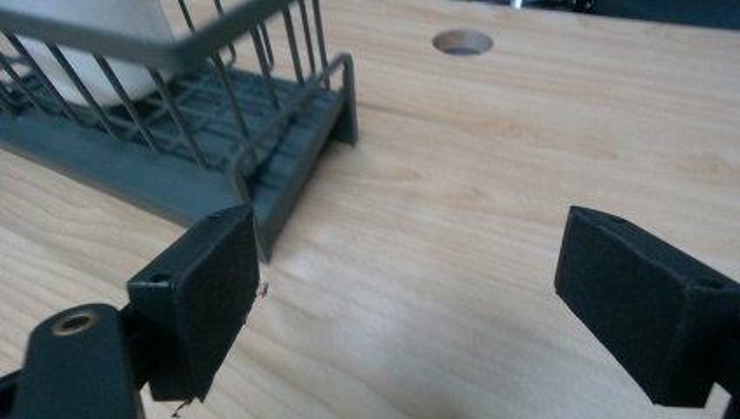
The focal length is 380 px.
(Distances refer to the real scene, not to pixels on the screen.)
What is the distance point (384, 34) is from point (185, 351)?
32.7 centimetres

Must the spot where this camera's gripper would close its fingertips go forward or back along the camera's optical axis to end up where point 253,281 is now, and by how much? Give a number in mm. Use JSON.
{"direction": "back", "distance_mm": 20}

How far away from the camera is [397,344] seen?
0.149 meters

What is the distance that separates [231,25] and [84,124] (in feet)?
0.500

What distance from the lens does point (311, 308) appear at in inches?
6.36

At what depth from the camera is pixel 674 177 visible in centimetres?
19.9

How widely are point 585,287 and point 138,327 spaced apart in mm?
91

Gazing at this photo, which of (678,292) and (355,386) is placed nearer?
(678,292)

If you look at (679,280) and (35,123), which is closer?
(679,280)

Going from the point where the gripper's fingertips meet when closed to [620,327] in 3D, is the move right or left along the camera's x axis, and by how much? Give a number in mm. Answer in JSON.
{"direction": "right", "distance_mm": 42}

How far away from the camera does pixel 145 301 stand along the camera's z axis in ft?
0.201

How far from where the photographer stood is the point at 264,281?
17.2 cm

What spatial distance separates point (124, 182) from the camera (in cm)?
19.6

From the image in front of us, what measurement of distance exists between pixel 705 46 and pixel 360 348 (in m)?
0.343

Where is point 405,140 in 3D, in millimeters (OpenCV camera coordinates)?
(22, -42, 232)

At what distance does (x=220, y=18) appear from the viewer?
11.5 centimetres

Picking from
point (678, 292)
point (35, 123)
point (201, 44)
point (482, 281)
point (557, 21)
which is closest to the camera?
point (678, 292)

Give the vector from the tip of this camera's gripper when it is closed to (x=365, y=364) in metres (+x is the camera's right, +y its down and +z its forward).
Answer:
(-0.010, 0.053, 0.032)

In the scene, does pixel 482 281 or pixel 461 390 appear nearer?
pixel 461 390

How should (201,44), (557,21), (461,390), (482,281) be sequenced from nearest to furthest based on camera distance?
1. (201,44)
2. (461,390)
3. (482,281)
4. (557,21)

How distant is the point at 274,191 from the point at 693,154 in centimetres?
22.8

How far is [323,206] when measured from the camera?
7.86 inches

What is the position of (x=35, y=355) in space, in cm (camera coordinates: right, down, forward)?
(-4.5, 2.0, 5.1)

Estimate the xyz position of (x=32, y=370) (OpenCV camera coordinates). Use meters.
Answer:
(-0.043, 0.021, 0.049)

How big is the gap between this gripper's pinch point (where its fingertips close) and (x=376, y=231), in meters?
0.075

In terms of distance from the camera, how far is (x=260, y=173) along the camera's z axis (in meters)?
0.184

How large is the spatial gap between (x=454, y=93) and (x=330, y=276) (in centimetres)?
16.4
